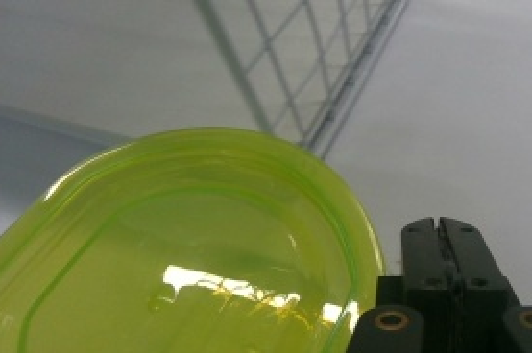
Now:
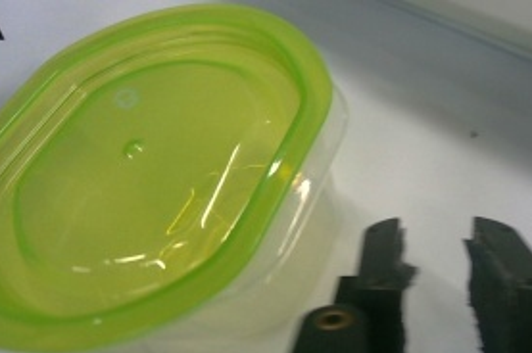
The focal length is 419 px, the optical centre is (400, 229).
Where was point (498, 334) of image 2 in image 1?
on the gripper
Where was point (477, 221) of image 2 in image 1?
on the gripper
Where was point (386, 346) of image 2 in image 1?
on the gripper
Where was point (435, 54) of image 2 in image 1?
out of view
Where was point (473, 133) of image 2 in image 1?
out of view
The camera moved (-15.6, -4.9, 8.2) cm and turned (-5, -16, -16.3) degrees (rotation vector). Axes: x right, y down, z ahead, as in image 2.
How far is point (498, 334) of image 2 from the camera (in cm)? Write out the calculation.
Same point in image 1: it moves with the camera, so can't triangulate
Depth by eye ≈ 8.1 cm
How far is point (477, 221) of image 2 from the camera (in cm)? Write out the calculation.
Same point in image 1: it moves with the camera, so can't triangulate
Depth by eye ≈ 11.2 cm
